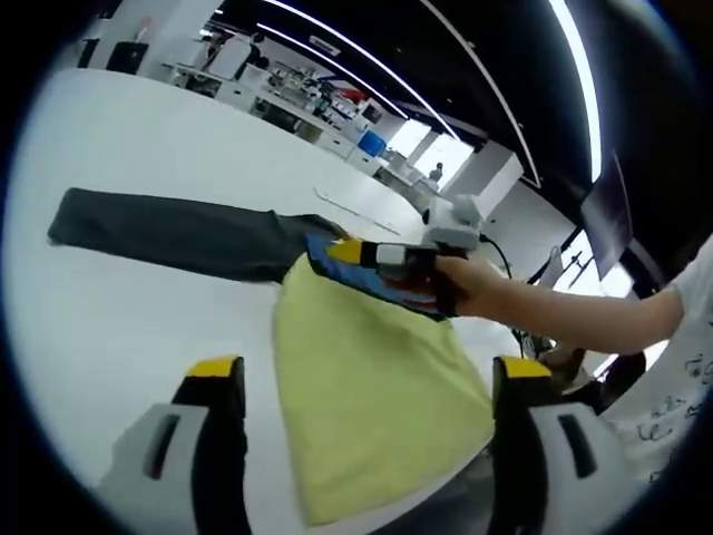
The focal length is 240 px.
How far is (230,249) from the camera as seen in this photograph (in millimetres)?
235

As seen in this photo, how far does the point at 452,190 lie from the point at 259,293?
495.5cm

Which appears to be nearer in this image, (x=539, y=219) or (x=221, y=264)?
(x=221, y=264)

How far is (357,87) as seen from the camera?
5.611 metres

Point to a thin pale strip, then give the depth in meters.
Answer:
(353, 212), 0.603 meters

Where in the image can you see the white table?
(123,323)

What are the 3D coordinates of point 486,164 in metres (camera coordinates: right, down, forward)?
(2.433, -1.969, 4.061)

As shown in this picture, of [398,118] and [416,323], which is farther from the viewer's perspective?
[398,118]

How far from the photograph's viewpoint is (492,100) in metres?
2.786

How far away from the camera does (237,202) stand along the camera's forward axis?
31.3cm

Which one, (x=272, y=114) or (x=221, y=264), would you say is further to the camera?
(x=272, y=114)

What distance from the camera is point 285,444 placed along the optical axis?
0.127 metres

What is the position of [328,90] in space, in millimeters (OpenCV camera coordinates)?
(-1012, -4407, 4864)

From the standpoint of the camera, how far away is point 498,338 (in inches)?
23.58

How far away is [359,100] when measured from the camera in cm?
588.7

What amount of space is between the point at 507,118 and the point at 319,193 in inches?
163.15

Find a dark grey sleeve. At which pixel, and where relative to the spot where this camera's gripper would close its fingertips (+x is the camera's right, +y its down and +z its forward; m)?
(168, 234), offset (-0.210, -0.079, 0.059)

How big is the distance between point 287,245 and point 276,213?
0.283 ft

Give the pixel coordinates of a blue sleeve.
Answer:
[384, 289]

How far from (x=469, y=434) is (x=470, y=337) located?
10.52 inches

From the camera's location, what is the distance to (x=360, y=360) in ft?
0.786
